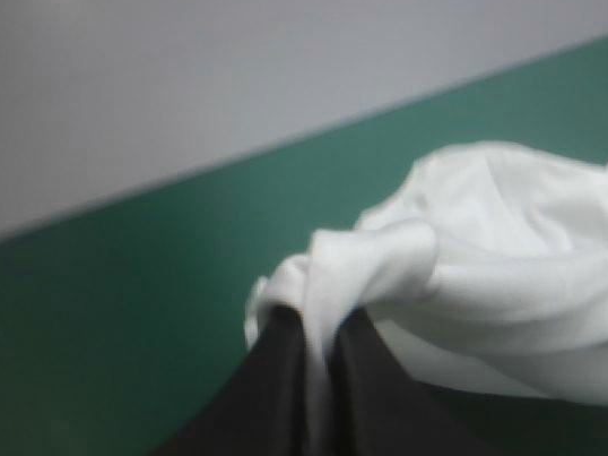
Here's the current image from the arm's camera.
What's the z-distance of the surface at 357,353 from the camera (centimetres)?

9.4cm.

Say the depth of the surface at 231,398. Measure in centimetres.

8.3cm.

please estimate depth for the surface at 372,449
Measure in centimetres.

6.9cm.

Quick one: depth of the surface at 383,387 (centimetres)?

8.4cm.

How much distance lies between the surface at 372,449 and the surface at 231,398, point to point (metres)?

0.024m.

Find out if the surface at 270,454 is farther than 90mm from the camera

Nope.

